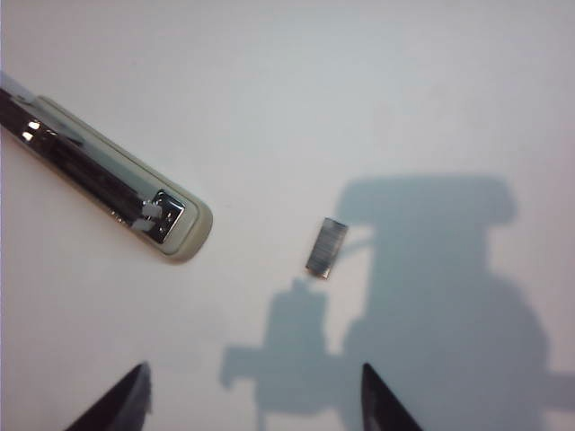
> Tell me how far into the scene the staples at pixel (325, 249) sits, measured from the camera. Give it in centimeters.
22 cm
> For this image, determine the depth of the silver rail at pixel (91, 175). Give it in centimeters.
23 cm
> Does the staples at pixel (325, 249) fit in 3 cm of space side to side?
yes
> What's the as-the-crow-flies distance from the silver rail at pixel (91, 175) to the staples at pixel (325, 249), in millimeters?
136 mm
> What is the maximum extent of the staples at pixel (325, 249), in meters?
0.03 m
